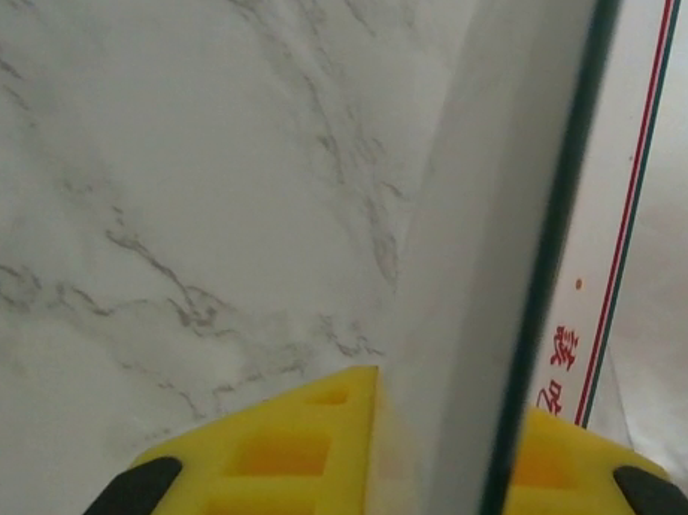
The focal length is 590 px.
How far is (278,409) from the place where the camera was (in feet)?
0.263

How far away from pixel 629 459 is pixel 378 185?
120mm

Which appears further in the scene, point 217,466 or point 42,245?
point 42,245

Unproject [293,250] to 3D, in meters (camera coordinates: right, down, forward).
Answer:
(-0.012, -0.002, 0.147)

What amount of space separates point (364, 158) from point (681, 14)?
0.172 metres

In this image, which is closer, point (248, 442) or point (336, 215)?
point (248, 442)

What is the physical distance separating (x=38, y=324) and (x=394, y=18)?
0.134 meters

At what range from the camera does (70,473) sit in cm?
10.6

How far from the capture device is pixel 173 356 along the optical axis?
0.397ft

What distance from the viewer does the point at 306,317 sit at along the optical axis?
152 mm

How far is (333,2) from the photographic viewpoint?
0.155m

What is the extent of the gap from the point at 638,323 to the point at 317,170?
31.1 cm

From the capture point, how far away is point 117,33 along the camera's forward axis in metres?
0.108

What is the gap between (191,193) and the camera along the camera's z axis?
0.123m

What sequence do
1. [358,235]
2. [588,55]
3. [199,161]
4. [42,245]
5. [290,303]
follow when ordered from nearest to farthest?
[588,55] < [42,245] < [199,161] < [290,303] < [358,235]

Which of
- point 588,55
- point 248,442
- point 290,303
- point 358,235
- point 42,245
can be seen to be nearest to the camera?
point 588,55

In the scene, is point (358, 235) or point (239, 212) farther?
point (358, 235)

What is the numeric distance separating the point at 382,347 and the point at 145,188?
0.301 feet

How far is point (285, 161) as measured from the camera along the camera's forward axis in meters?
0.143

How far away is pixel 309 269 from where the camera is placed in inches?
5.99

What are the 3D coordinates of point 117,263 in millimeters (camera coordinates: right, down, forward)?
(-41, 1, 110)

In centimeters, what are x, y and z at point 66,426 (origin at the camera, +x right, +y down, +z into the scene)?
(-4.7, 2.8, 10.5)

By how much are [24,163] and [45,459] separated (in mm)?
49
